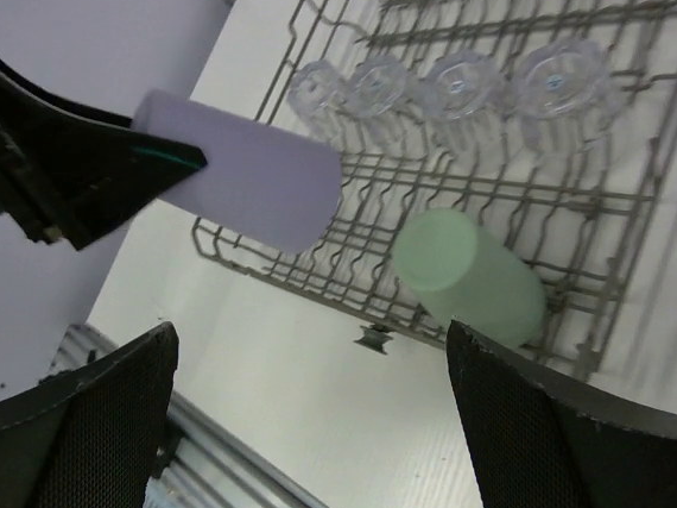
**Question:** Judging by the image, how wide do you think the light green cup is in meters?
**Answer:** 0.067 meters

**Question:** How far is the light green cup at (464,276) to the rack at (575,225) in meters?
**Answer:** 0.169 meters

